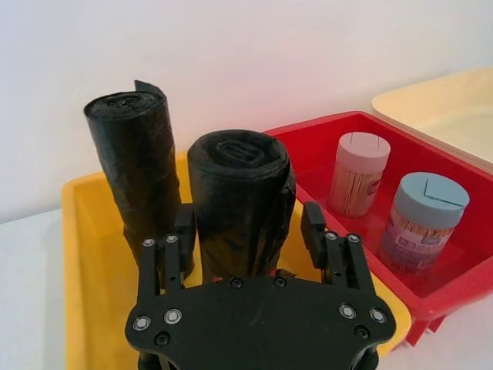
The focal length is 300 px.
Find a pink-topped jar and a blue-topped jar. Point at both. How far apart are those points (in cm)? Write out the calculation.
Pink-topped jar: pixel (358, 173), depth ≈ 34.1 cm
Blue-topped jar: pixel (422, 220), depth ≈ 25.7 cm
Gap across the image ≈ 4.9 cm
Depth gap = 34.1 − 25.7 = 8.4 cm
Total distance = √(gap across the image² + depth gap²) = √(4.9² + 8.4²) = 9.7 cm
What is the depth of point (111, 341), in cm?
24.1
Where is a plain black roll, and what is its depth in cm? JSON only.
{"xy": [131, 154], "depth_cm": 18.5}
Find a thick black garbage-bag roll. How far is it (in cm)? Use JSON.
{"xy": [239, 177], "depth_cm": 14.2}
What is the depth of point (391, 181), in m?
0.415
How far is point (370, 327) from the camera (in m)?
0.104
